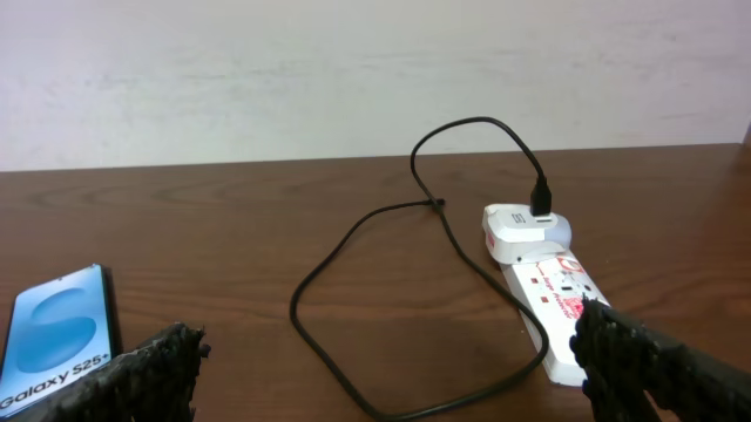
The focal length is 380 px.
Query: Which of the two, the phone or the white adapter at (528, 240), is closer to the fingers of the gripper?
Result: Closer one's the white adapter.
